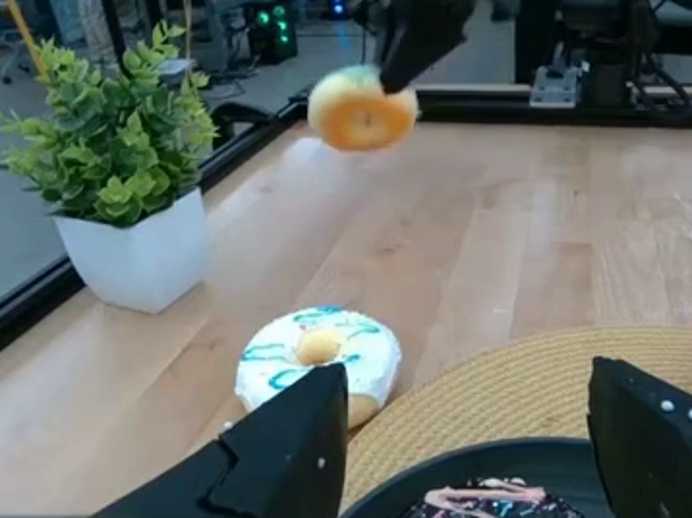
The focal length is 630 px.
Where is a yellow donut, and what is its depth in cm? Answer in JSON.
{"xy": [372, 116], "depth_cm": 48.8}
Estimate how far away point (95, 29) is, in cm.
371.9
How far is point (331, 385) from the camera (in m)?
0.094
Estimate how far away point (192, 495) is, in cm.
6.2
